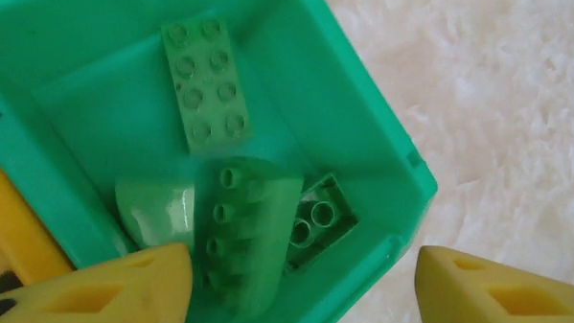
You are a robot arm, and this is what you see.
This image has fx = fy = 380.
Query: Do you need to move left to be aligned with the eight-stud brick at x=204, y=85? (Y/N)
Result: Y
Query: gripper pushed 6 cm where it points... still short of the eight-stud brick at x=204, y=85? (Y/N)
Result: Y
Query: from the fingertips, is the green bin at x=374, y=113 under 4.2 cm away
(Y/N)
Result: N
